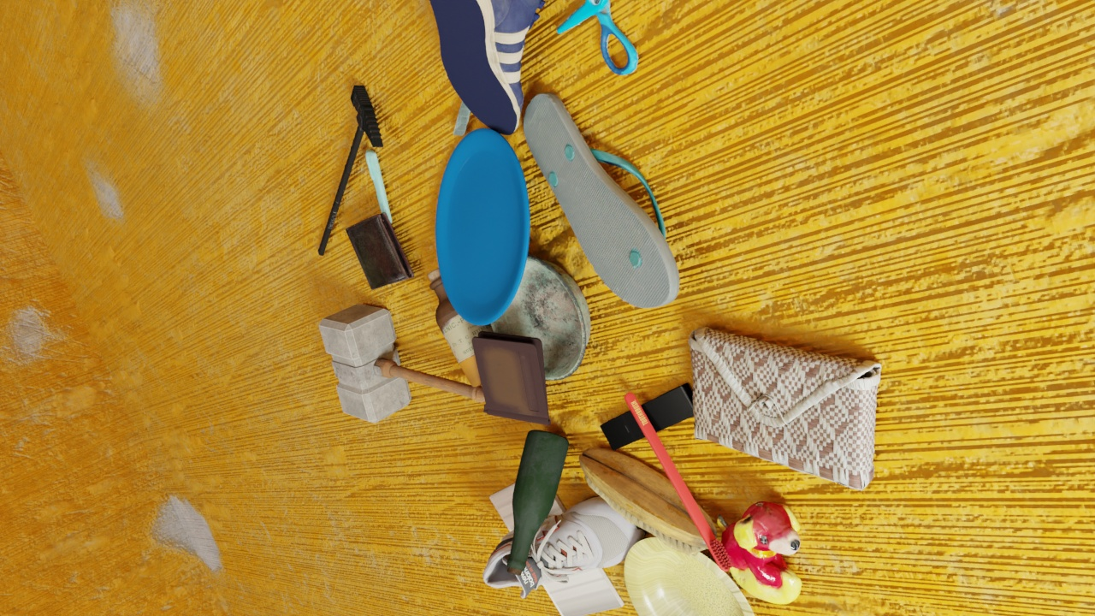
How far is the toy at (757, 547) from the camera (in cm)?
81.7
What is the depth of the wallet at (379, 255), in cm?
111.2
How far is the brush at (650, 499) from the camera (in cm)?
90.2
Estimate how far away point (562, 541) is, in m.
0.956
